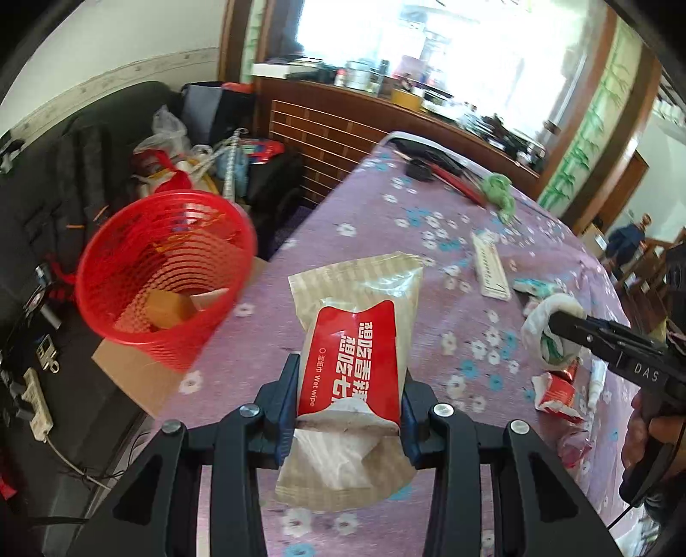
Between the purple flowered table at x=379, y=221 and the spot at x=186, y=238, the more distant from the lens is the purple flowered table at x=379, y=221.
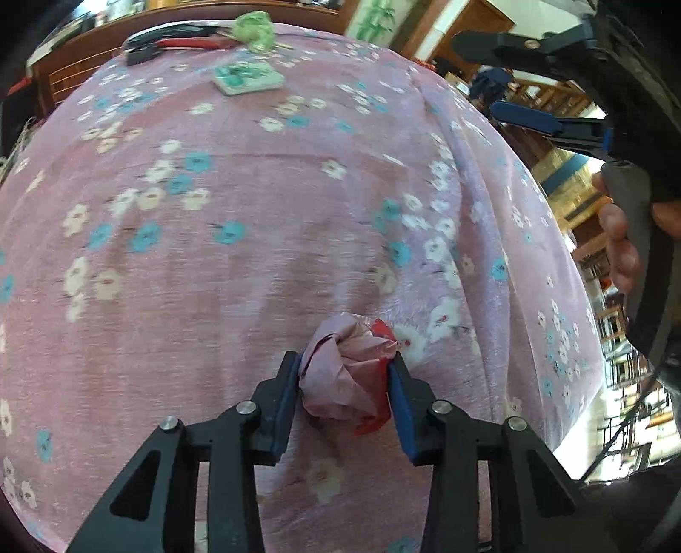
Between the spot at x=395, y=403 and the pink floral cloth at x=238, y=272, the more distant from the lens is the pink floral cloth at x=238, y=272.
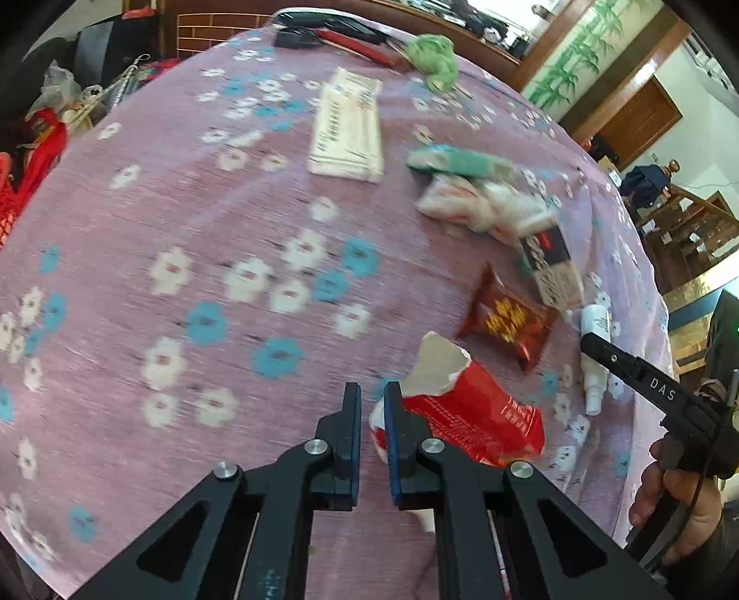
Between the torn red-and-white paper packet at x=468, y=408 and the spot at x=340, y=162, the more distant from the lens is the spot at x=340, y=162.
